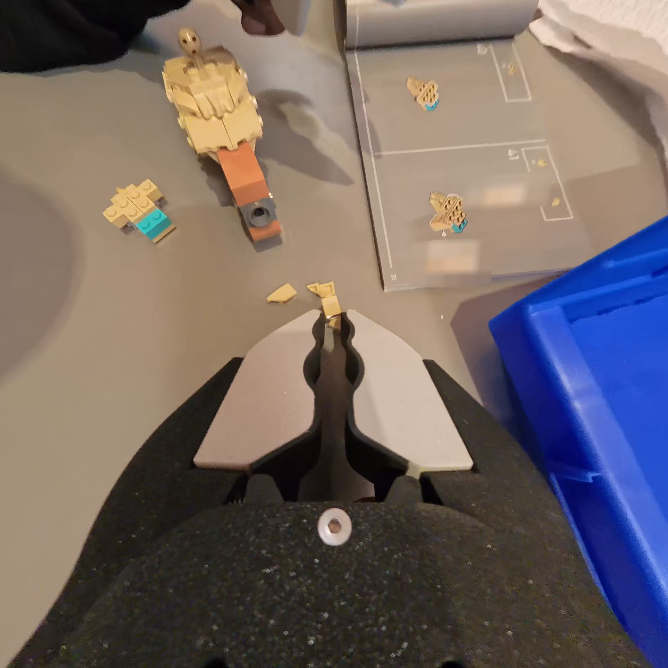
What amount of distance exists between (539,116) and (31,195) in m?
0.337

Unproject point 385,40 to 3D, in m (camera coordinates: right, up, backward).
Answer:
(0.036, 0.206, -0.196)

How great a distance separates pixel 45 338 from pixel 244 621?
18.9cm

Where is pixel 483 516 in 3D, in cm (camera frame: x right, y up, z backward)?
(2.9, -3.6, -5.5)

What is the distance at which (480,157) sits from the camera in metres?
0.183

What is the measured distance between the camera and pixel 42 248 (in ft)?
0.549

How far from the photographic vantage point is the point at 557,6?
8.11 inches

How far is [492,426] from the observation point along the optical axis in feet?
0.240

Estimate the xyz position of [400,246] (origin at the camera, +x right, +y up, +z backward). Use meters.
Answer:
(0.039, 0.052, -0.166)

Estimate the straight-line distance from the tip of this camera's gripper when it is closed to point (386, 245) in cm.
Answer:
5.8

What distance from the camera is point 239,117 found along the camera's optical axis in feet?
0.429

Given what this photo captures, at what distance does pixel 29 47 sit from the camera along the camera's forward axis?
18.9 cm

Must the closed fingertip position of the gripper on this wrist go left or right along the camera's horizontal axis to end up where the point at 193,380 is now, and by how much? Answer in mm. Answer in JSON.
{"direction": "left", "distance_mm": 75}

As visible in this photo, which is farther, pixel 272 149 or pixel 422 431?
pixel 272 149

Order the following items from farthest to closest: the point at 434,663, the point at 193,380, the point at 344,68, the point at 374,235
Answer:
the point at 344,68, the point at 374,235, the point at 193,380, the point at 434,663

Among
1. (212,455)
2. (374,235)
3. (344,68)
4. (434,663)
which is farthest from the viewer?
(344,68)

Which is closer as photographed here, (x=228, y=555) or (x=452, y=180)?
(x=228, y=555)

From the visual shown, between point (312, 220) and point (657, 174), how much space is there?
22.8 cm

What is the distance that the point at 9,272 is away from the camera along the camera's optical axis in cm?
16.3

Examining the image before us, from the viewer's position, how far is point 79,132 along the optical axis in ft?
0.620

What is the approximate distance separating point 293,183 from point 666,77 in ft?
0.777

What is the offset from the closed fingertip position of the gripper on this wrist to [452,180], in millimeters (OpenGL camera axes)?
(75, 88, -34)

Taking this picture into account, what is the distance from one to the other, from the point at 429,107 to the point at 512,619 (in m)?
0.251

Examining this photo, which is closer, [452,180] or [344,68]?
[452,180]

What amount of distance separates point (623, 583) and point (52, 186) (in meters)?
0.340

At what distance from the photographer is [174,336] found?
0.509 ft

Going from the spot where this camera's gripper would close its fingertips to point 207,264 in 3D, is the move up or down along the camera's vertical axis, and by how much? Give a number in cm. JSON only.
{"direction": "up", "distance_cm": 3.2}
